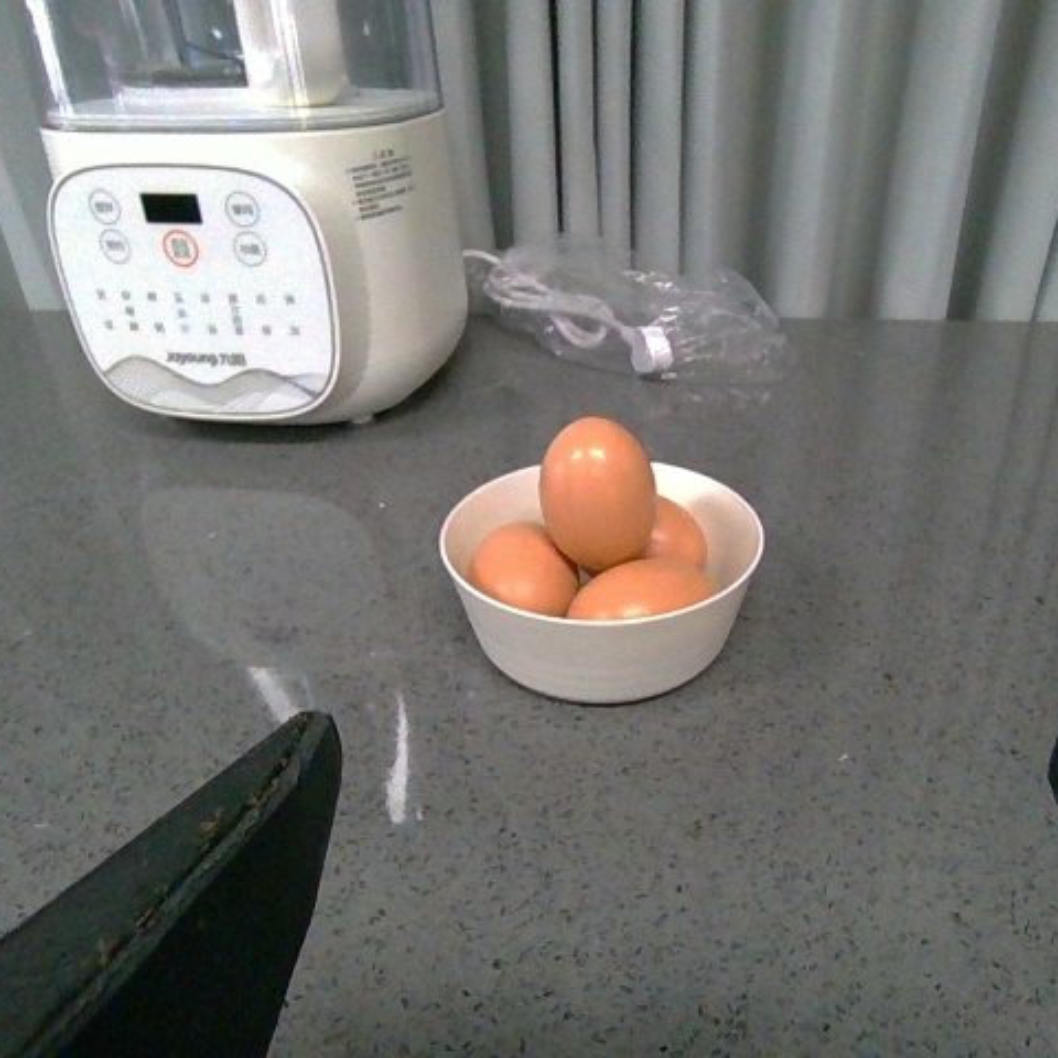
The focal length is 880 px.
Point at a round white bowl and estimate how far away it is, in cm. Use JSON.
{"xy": [602, 649], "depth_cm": 28.5}
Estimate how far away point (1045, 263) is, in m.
0.699
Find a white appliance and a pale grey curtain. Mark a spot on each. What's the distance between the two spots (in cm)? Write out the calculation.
White appliance: pixel (234, 245), depth ~ 43.5 cm
Pale grey curtain: pixel (893, 155), depth ~ 67.8 cm
Gap across the image ~ 43.6 cm
Depth gap = 67.8 - 43.5 = 24.3 cm
Total distance = sqrt(gap across the image**2 + depth gap**2) = sqrt(43.6**2 + 24.3**2) = 49.9 cm
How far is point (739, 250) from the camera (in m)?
0.716
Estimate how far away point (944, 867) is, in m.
0.252
